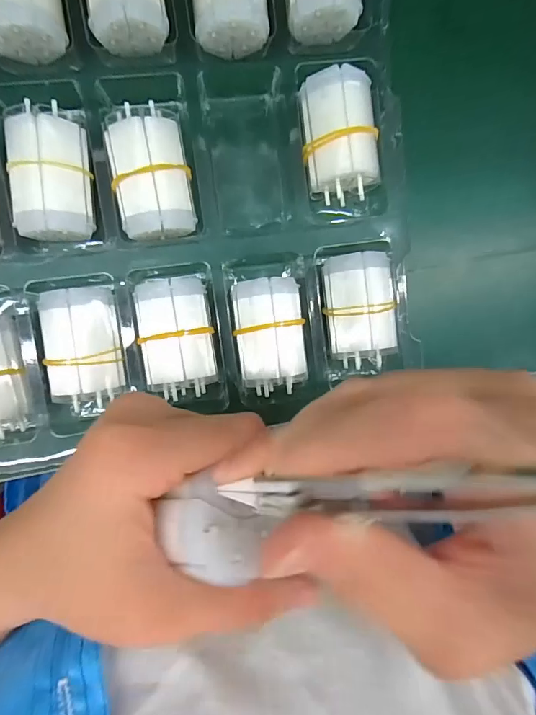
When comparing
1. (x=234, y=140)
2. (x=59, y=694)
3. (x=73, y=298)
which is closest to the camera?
(x=59, y=694)

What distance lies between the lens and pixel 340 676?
158 mm

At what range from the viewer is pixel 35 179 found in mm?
208

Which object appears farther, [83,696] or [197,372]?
[197,372]

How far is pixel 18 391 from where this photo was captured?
0.743 feet

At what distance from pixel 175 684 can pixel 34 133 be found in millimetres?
245

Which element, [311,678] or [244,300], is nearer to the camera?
[311,678]

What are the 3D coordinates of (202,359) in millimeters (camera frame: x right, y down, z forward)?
(-36, 1, 231)

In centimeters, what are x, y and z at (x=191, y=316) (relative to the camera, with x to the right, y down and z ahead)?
(-4.1, -2.2, 22.7)

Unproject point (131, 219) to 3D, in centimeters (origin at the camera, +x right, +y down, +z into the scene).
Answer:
(-7.1, -7.2, 22.0)

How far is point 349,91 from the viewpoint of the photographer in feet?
0.725

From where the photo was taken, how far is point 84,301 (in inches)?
8.67

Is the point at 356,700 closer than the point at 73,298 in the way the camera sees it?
Yes

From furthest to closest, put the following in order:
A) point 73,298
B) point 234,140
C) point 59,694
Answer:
point 234,140 → point 73,298 → point 59,694

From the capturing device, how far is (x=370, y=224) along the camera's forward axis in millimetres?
259

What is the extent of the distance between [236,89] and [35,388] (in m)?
0.209

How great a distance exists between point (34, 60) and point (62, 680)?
0.959 feet

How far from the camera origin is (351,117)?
0.222 metres

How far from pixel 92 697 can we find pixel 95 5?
11.70 inches

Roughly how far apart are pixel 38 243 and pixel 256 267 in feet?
0.416

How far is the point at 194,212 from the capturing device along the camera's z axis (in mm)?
235

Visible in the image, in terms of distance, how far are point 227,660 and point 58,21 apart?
0.302m

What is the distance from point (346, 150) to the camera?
0.734ft
